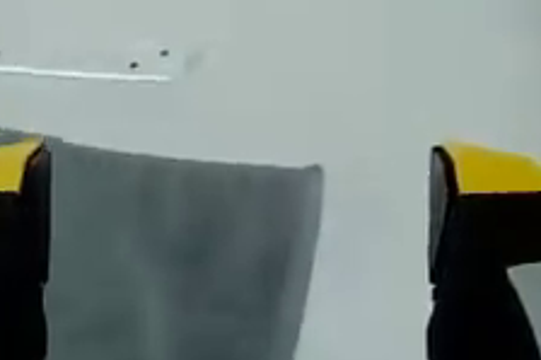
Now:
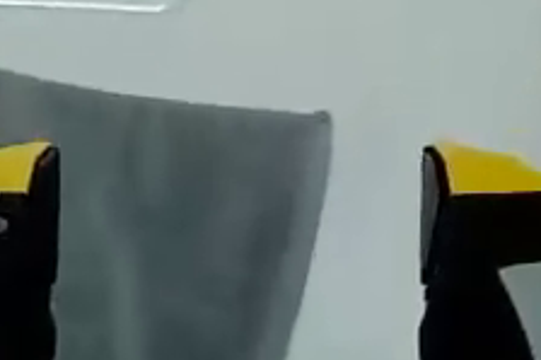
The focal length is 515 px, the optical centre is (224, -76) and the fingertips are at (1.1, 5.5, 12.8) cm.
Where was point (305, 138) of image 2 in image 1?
[299, 189]
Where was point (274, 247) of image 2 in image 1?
[274, 285]
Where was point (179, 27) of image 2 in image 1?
[183, 94]
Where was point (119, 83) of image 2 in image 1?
[131, 144]
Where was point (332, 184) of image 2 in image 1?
[324, 230]
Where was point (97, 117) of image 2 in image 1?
[112, 170]
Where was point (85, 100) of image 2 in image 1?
[100, 157]
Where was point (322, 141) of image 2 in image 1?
[314, 191]
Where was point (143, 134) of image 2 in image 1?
[157, 187]
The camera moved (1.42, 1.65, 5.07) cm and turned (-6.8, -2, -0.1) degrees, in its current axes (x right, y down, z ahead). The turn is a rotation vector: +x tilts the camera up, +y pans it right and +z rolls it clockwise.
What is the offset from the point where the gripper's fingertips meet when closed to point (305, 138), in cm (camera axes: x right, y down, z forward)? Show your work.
Match in image 1: (299, 189)
Lens distortion: too large to triangulate
Estimated depth ≈ 26.8 cm
Right of the camera ≈ 4.5 cm
Down from the camera ≈ 12.0 cm
From the fingertips = (right, down, depth) - fingertips = (4.5, 12.0, 26.8) - (1.1, 5.5, 12.8) = (3.4, 6.5, 14.0) cm
Between the fingers? no
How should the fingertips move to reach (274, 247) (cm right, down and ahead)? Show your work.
Match in image 1: (274, 285)
Lens distortion: too large to triangulate
Estimated depth ≈ 21.1 cm
Right of the camera ≈ 2.4 cm
Down from the camera ≈ 15.6 cm
From the fingertips = (right, down, depth) - fingertips = (2.4, 15.6, 21.1) - (1.1, 5.5, 12.8) = (1.3, 10.1, 8.3) cm
Between the fingers? no
